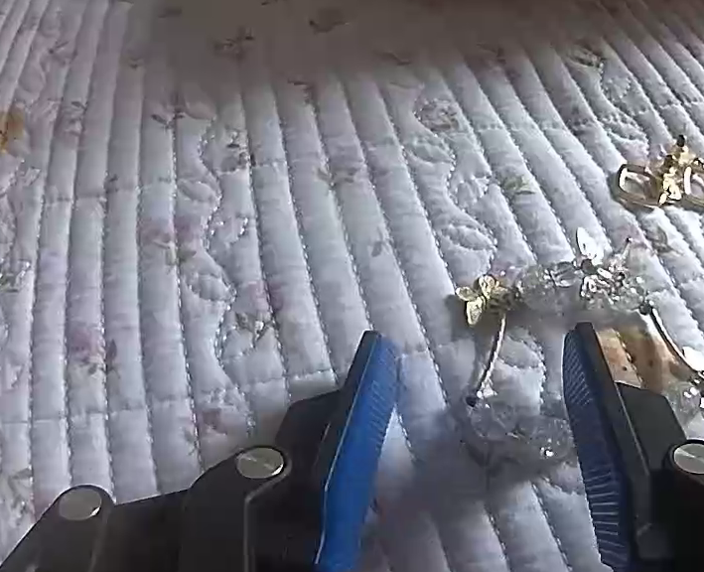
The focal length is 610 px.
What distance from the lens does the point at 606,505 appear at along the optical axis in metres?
0.081

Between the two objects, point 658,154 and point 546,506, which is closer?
point 546,506

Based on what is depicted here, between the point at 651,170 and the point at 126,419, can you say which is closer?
the point at 126,419

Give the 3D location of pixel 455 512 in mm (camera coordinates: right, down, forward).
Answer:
(19, 47, 118)

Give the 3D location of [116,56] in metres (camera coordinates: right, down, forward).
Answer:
(-0.090, -0.080, 0.203)

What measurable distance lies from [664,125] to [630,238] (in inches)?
2.08

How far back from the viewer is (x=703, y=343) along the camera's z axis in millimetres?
133

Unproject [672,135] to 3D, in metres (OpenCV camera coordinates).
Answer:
(0.102, -0.047, 0.172)

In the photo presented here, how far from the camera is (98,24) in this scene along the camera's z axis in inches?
8.49

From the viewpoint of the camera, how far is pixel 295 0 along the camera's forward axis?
0.217m

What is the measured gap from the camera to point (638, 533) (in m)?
0.067

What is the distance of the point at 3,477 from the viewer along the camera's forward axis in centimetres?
12.4

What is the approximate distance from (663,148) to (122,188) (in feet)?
0.541

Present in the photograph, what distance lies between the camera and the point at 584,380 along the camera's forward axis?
9.9 cm

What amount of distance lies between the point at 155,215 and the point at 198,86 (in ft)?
0.177

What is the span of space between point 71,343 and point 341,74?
118 millimetres

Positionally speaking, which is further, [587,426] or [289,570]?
[587,426]

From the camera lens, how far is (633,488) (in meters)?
0.073

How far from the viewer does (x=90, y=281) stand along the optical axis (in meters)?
0.152

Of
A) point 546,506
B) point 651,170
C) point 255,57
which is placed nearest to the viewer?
point 546,506

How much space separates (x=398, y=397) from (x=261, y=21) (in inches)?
5.92

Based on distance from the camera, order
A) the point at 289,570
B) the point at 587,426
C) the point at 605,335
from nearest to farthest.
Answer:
the point at 289,570
the point at 587,426
the point at 605,335

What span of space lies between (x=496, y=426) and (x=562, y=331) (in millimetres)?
29
